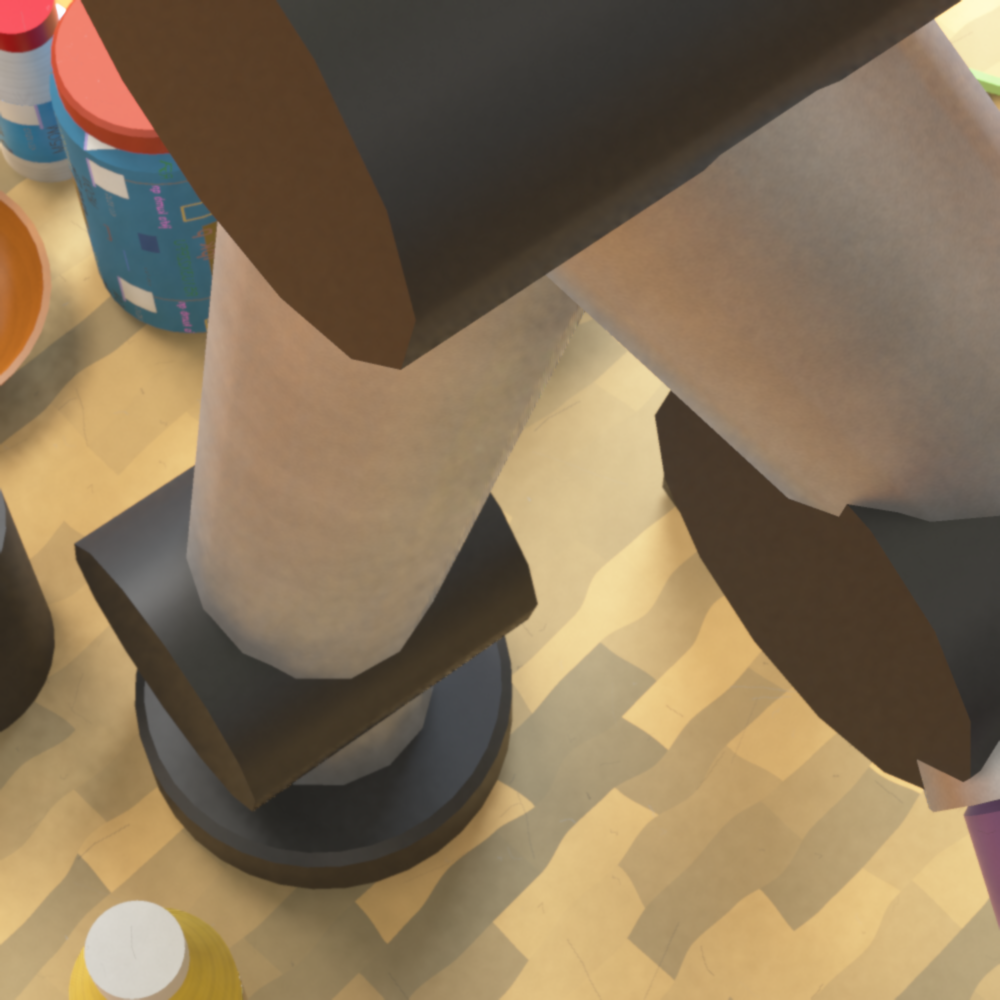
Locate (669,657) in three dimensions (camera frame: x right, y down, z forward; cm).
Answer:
(6.4, 5.9, 100.9)

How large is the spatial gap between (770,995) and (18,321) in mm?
390

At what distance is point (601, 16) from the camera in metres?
0.36

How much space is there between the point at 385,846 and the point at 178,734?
0.09 metres

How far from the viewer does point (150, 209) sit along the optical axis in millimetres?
976

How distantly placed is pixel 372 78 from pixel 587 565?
680 millimetres

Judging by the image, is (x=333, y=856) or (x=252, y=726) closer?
(x=252, y=726)

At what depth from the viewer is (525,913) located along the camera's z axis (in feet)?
3.18

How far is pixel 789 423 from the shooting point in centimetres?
48.8

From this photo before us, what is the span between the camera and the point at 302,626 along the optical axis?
762 millimetres

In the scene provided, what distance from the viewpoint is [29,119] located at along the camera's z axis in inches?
41.49

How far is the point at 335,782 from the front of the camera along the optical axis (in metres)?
0.95

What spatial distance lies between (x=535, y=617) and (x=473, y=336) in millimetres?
521

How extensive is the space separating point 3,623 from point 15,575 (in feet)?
0.06

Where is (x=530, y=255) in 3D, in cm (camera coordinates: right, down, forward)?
(0.4, -3.5, 38.8)

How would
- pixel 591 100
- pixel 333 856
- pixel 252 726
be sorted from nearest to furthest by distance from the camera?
1. pixel 591 100
2. pixel 252 726
3. pixel 333 856

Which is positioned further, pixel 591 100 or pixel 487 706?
pixel 487 706

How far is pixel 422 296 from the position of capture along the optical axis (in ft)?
1.23

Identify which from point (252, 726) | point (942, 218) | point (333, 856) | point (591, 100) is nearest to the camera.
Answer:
point (591, 100)

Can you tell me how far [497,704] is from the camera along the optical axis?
3.164 ft

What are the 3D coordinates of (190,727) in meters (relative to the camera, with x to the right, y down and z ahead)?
(-0.102, 0.075, 0.887)

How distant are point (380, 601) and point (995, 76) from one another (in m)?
0.49
